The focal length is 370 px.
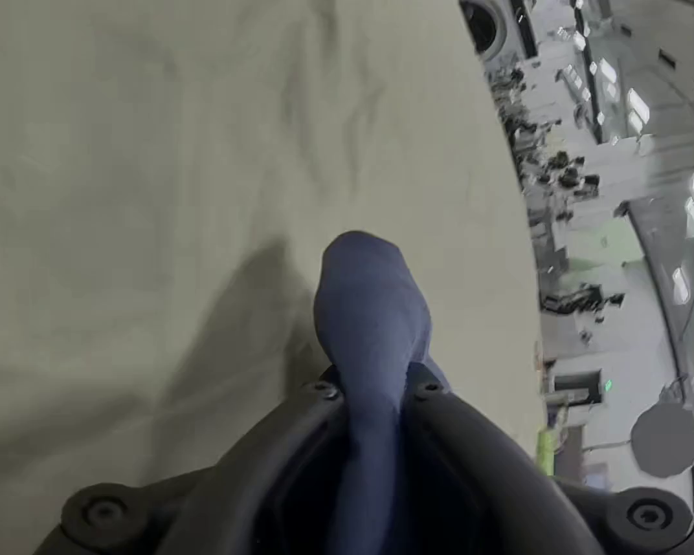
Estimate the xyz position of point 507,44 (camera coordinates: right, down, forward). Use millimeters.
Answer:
(914, -1309, 1652)

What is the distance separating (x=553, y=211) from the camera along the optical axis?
192.75 inches

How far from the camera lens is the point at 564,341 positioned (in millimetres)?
4525

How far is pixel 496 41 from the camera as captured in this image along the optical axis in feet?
5.456

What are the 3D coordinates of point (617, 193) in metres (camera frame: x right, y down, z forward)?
(5.628, -1.540, 6.109)

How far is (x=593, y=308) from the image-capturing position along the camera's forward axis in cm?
403.9

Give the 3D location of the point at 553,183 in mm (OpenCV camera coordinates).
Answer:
(3017, -1288, 4646)

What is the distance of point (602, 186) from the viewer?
614.1cm

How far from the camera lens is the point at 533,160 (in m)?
5.654

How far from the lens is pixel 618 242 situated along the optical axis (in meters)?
4.827

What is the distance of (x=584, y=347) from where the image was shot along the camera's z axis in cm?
436.2

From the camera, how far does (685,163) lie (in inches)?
199.25

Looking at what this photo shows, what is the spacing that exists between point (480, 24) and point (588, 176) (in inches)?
151.09

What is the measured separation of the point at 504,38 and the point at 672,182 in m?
7.091
